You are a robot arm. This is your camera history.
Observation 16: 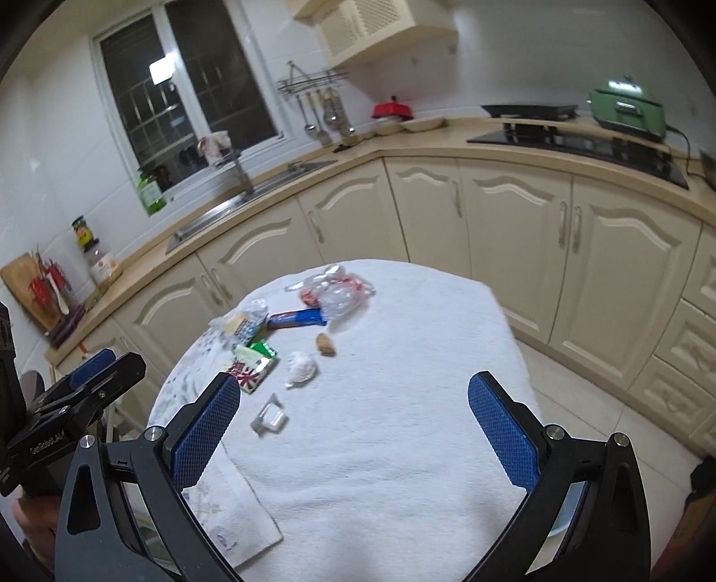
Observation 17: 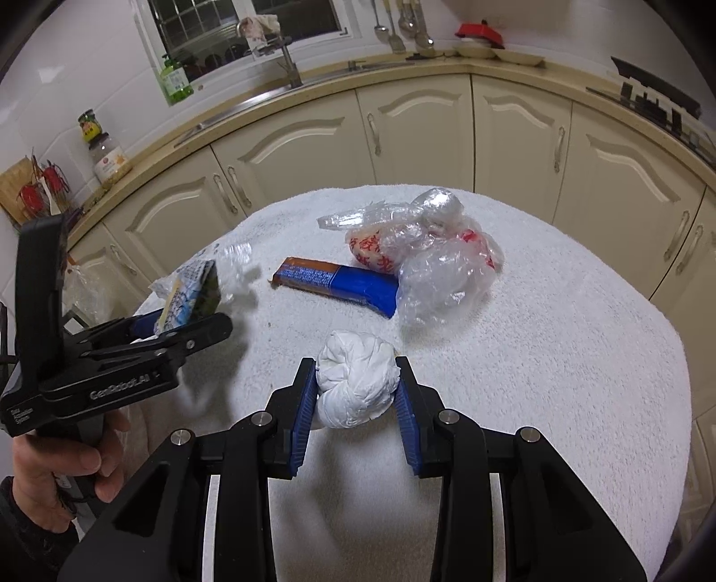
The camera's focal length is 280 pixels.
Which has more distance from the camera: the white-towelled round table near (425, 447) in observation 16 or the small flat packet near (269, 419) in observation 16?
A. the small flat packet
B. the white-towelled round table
A.
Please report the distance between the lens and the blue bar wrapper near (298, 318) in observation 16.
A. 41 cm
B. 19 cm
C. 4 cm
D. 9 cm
A.
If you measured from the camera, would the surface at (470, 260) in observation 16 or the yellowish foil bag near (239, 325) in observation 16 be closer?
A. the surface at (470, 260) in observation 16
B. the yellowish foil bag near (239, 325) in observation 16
B.
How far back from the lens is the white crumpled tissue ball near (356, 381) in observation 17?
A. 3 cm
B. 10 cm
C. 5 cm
B.
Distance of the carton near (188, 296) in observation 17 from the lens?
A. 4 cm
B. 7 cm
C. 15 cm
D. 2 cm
C.
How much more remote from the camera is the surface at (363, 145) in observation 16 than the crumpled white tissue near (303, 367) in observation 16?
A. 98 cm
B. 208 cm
A.
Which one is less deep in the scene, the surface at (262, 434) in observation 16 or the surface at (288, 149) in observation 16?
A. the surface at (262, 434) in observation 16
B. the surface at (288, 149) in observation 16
A.
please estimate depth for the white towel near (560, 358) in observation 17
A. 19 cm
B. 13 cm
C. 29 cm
B.
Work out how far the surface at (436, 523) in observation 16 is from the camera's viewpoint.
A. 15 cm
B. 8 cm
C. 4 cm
A.
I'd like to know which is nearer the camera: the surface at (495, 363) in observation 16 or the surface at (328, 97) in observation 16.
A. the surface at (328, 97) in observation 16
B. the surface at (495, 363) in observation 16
B.
